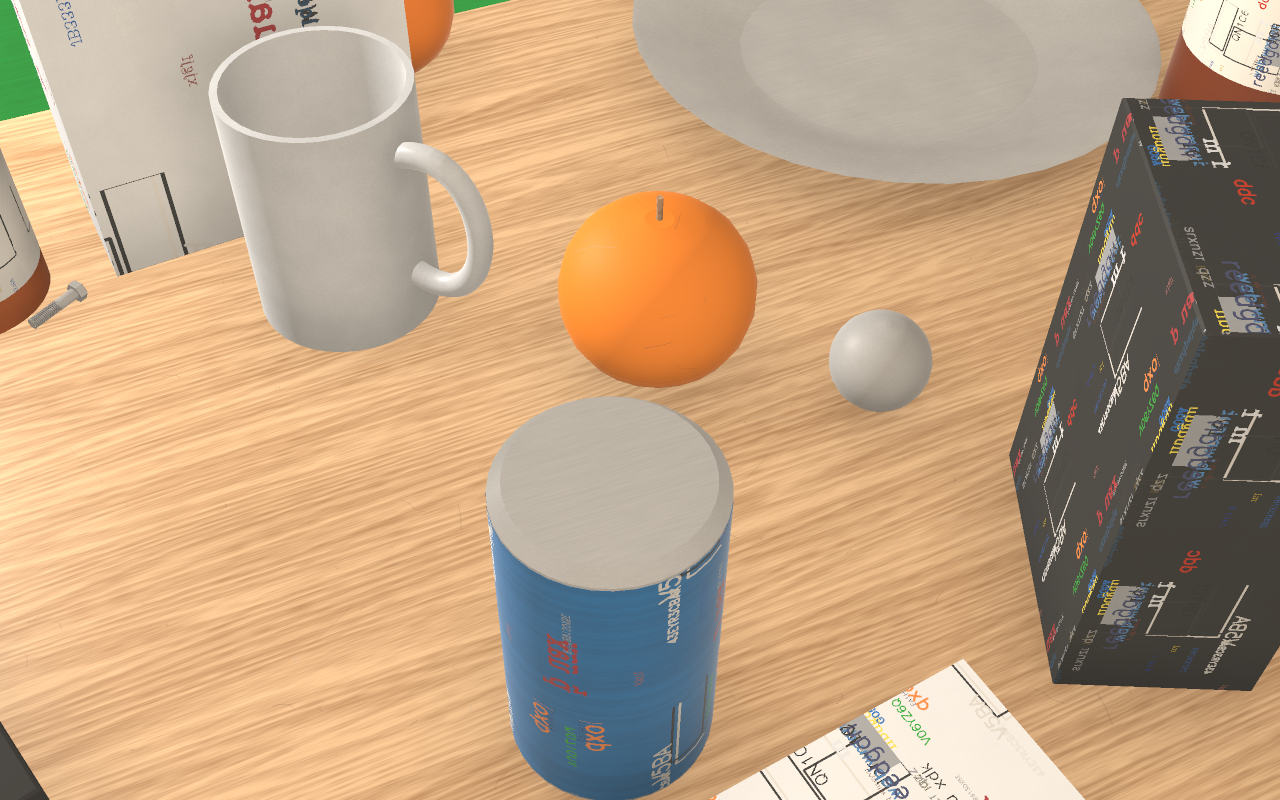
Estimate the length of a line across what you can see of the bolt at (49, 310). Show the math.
Physical span ≈ 2.7 cm
Edges: (30, 325), (83, 286)
Span in the image = √((83 − 30)² + (325 − 286)²) = 66 px
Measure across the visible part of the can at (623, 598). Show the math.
Physical span ≈ 6.2 cm
Edges: (497, 598), (723, 598)
Span in the image = 723 − 497 = 226 px
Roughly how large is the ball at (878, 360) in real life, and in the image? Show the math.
Physical span ≈ 3.9 cm
Edges: (834, 383), (926, 337)
Span in the image = √((926 − 834)² + (383 − 337)²) = 103 px
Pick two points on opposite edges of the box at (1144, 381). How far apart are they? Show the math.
Physical span ≈ 19.2 cm
Edges: (1144, 98), (1144, 686)
Span in the image = 686 − 98 = 588 px
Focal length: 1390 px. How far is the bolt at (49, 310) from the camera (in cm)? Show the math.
Distance from the camera = focal length × physical span ÷ span in the image = 1390 × 2.7 ÷ 66 = 56.9 cm
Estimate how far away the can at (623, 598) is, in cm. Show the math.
Distance from the camera = focal length × physical span ÷ span in the image = 1390 × 6.2 ÷ 226 = 38.1 cm
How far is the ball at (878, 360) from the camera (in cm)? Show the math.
Distance from the camera = focal length × physical span ÷ span in the image = 1390 × 3.9 ÷ 103 = 52.6 cm
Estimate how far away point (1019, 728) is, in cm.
42.7
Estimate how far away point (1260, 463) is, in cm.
38.0
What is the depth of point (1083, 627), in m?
0.440
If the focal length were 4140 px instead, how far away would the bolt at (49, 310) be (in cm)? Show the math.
Distance from the camera = focal length × physical span ÷ span in the image = 4140 × 2.7 ÷ 66 = 169.4 cm
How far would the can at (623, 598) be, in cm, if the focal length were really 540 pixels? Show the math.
Distance from the camera = focal length × physical span ÷ span in the image = 540 × 6.2 ÷ 226 = 14.8 cm
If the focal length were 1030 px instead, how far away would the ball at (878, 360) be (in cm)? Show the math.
Distance from the camera = focal length × physical span ÷ span in the image = 1030 × 3.9 ÷ 103 = 39.0 cm
